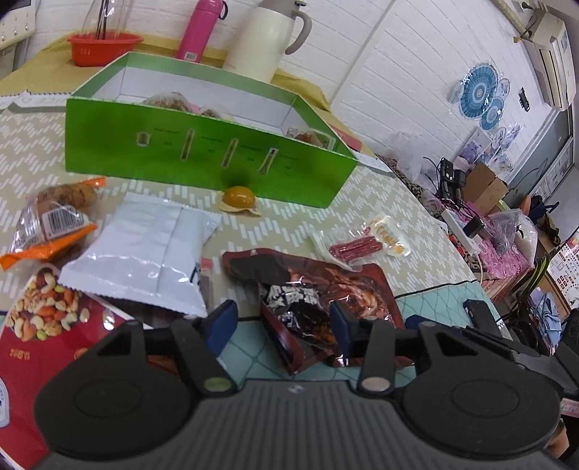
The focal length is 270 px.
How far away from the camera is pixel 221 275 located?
18.0 cm

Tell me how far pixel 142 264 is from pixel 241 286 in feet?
0.254

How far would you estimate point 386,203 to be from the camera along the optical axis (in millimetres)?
415

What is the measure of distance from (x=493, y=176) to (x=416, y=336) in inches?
61.95

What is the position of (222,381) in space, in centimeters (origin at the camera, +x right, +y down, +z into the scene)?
(-2.0, 3.6, 6.1)

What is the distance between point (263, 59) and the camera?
52.0 cm

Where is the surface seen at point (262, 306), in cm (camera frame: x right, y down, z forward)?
(-2.2, 4.0, 16.0)

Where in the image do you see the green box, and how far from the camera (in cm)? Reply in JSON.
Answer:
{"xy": [203, 148], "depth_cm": 20.2}

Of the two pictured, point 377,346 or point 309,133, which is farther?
point 309,133

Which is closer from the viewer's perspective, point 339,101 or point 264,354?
point 264,354

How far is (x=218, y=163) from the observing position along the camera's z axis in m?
0.218

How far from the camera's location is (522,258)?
4.297ft

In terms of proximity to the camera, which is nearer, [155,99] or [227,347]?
[227,347]

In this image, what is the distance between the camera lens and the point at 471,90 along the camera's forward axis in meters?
0.911

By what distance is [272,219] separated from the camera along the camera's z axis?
25.0 centimetres

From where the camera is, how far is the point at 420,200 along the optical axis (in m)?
0.836

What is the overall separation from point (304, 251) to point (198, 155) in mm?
125

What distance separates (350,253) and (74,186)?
0.239 metres
